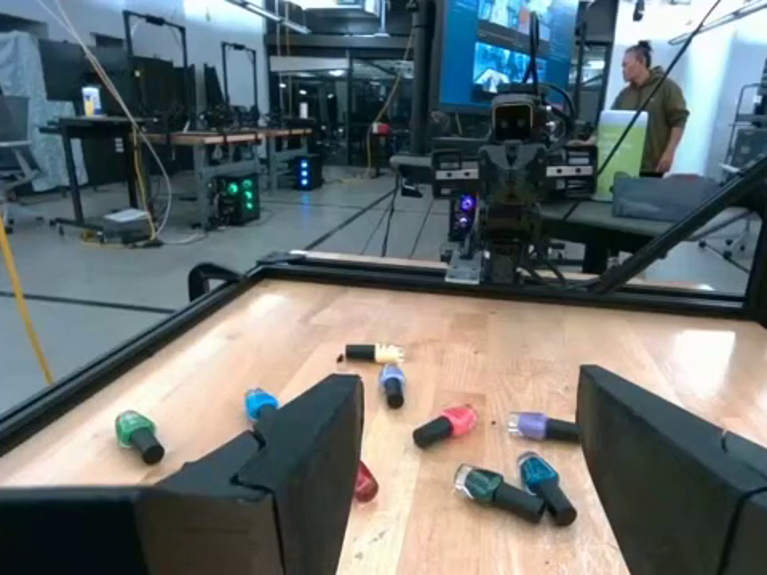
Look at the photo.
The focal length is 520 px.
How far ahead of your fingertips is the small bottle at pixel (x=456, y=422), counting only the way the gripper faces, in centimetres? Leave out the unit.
26.1

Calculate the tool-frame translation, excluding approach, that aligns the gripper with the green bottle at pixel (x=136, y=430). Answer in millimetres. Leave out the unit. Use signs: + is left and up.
(222, -171)

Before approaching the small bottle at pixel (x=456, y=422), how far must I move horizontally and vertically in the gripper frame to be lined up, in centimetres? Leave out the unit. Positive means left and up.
(-1.8, -18.5)

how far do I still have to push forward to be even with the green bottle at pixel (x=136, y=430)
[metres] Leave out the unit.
0.227

